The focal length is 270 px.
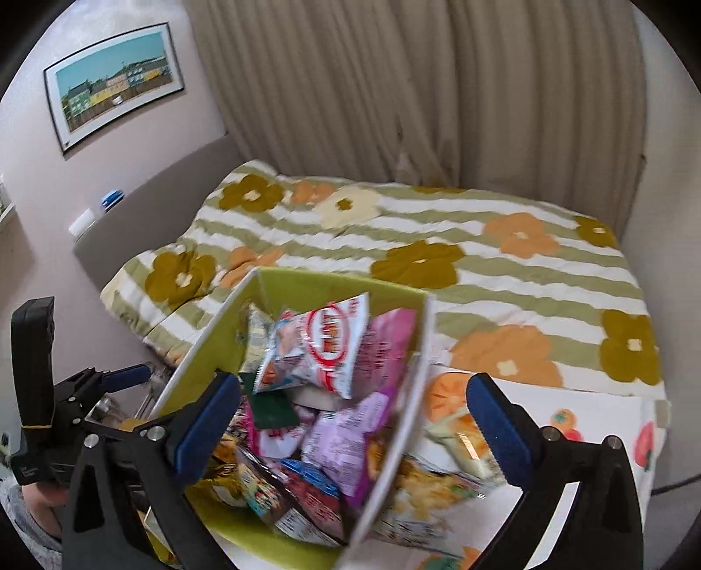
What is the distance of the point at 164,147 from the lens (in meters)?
0.930

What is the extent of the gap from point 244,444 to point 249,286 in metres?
0.213

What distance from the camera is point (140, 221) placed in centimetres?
87.2

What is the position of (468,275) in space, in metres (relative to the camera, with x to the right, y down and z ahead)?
(0.331, -0.066, 0.708)

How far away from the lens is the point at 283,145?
1289mm

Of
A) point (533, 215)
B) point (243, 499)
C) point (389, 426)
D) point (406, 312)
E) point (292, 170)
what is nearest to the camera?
point (243, 499)

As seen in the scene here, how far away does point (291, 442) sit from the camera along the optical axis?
0.261m

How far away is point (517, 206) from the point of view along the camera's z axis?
2.841 feet

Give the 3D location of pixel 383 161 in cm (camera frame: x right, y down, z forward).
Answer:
(15.7, -67.1, 119.0)

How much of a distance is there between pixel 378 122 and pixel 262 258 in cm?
78.6

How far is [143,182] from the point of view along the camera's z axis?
0.878m

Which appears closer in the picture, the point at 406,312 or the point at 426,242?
the point at 406,312

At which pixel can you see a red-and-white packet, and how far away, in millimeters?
[329,347], 246 millimeters

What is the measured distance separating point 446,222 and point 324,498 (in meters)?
0.911

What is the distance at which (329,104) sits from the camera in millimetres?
1058

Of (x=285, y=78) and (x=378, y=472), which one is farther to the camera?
(x=285, y=78)

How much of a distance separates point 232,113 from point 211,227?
78.3 cm

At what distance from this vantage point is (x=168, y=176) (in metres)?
0.964
